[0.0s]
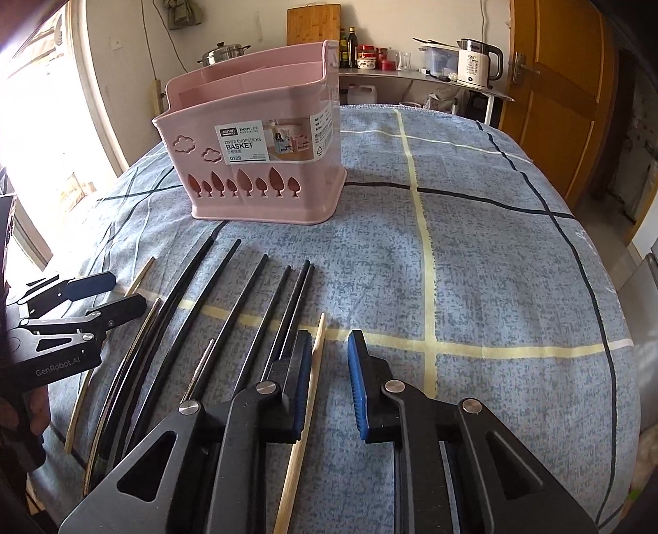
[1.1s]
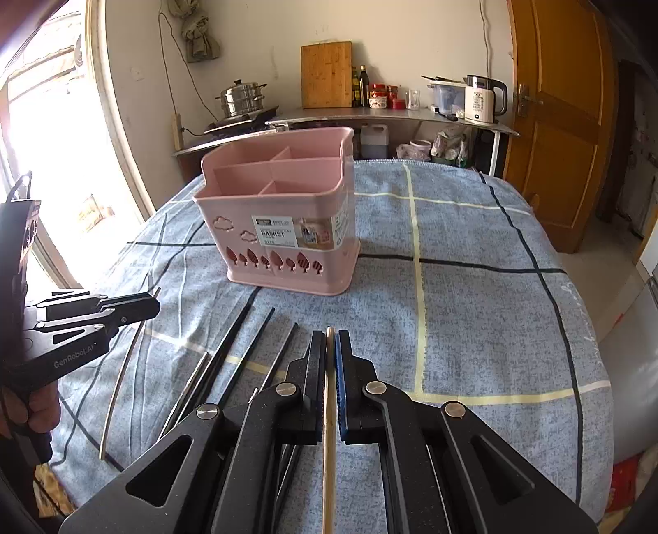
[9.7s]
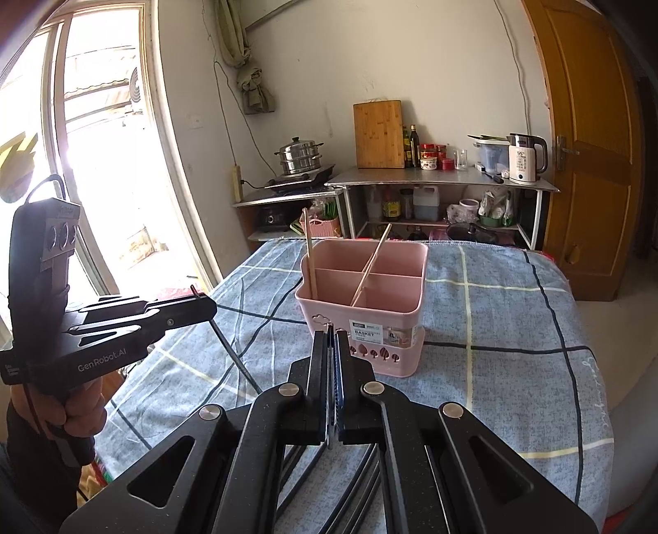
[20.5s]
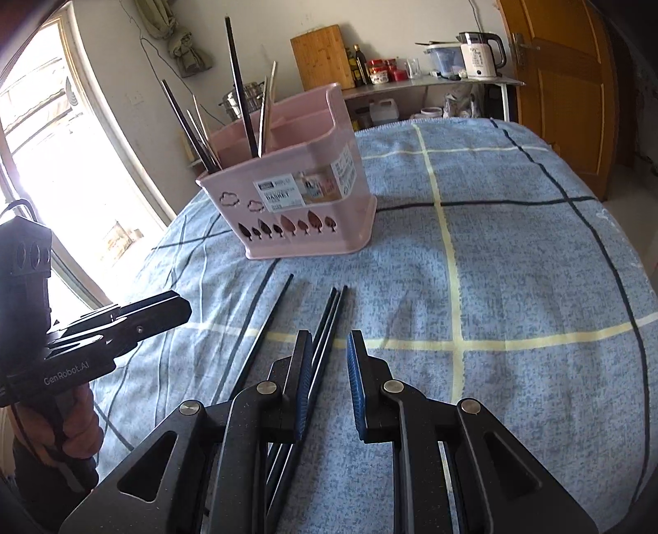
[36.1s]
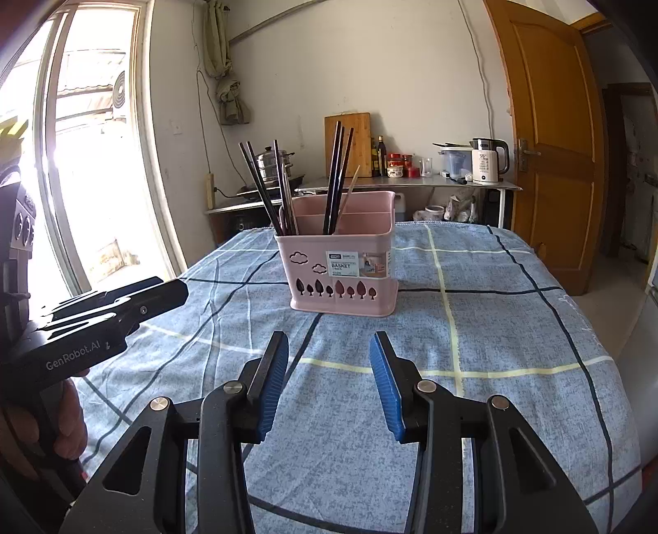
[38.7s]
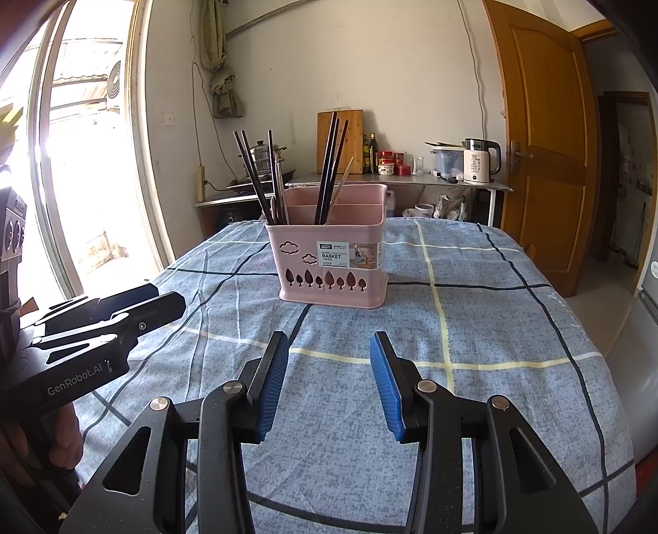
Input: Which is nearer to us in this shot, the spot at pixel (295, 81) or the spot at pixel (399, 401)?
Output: spot at pixel (399, 401)
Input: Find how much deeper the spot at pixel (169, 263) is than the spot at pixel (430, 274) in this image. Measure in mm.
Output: 986
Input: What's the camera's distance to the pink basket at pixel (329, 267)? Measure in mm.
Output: 312
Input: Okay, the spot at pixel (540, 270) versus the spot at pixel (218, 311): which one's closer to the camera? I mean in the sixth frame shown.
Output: spot at pixel (218, 311)
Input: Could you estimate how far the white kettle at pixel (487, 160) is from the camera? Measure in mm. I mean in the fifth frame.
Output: 954
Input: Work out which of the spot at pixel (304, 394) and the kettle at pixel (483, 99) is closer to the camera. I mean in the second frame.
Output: spot at pixel (304, 394)
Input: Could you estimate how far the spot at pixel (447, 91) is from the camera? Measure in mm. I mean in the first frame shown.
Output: 964
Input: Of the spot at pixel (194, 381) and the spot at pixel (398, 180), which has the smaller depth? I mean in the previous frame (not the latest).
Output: spot at pixel (194, 381)
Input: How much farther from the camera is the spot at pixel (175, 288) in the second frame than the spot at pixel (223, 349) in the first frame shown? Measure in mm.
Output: 146
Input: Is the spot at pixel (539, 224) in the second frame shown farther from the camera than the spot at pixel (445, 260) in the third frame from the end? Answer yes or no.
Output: yes
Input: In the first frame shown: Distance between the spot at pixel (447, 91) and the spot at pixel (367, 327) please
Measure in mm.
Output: 1442
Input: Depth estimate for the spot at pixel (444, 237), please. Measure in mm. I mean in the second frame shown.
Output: 292
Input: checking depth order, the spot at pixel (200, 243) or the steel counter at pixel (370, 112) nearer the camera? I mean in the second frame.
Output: spot at pixel (200, 243)
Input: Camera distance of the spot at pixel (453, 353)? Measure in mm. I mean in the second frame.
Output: 183
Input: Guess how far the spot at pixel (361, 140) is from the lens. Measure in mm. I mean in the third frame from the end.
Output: 425
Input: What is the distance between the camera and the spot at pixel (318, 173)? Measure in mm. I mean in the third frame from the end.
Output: 180
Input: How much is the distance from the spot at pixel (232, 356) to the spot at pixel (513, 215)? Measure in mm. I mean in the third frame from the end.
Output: 285
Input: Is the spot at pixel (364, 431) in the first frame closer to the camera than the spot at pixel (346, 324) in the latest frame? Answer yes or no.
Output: yes
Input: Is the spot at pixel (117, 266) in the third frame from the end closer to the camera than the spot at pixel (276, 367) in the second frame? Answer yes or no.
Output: no
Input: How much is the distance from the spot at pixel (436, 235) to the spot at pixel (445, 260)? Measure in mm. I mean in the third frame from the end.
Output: 32
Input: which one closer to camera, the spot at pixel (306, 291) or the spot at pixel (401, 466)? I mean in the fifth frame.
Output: spot at pixel (401, 466)
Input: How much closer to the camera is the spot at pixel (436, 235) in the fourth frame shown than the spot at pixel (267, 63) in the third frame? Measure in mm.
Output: 1096
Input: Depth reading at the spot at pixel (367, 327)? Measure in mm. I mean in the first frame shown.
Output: 137
